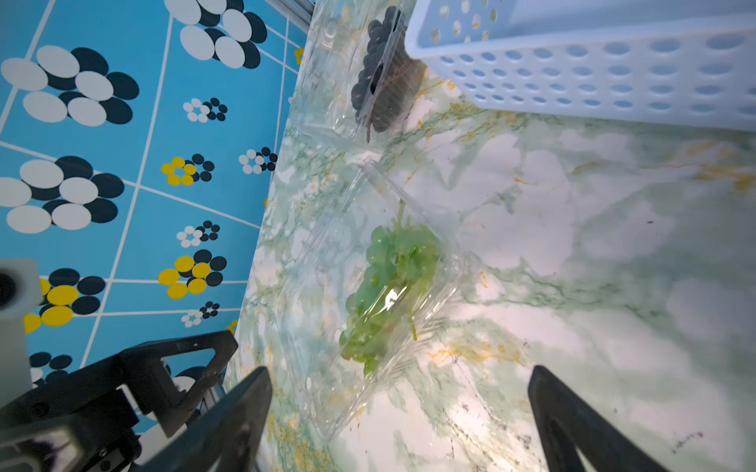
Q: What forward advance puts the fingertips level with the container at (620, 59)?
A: 0.068 metres.
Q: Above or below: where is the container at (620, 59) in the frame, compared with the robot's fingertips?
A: Above.
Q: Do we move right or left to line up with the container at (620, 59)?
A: Right.
